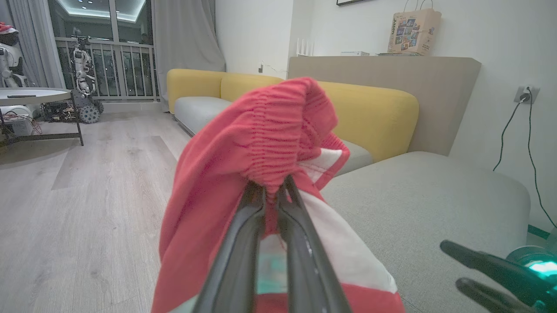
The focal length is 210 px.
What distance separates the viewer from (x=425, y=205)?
1.981 ft

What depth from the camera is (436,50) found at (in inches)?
52.04

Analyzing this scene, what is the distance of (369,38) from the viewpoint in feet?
5.78

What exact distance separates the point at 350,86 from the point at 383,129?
1.211ft

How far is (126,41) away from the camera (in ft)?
10.34

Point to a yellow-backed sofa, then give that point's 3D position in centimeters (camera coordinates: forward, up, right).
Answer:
(369,109), at (124.8, 23.4, 54.8)

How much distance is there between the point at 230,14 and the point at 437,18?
9.239 ft

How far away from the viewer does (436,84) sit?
1.17 metres

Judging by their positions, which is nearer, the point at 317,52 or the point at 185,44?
the point at 317,52

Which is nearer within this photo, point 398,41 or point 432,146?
point 432,146

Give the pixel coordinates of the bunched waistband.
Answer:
(279, 144)

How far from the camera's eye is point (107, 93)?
10.453 feet

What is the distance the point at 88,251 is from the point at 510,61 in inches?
85.12

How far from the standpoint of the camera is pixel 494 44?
3.537 feet

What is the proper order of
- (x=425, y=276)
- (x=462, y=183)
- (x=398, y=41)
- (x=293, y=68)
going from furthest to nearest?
1. (x=293, y=68)
2. (x=398, y=41)
3. (x=462, y=183)
4. (x=425, y=276)

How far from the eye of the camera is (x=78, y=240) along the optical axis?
2.756ft

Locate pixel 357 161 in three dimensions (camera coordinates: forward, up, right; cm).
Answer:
(110.0, -6.3, 42.1)

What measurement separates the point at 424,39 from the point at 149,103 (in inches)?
141.95

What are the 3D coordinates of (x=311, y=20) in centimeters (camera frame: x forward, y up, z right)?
(224.5, 137.1, 37.0)
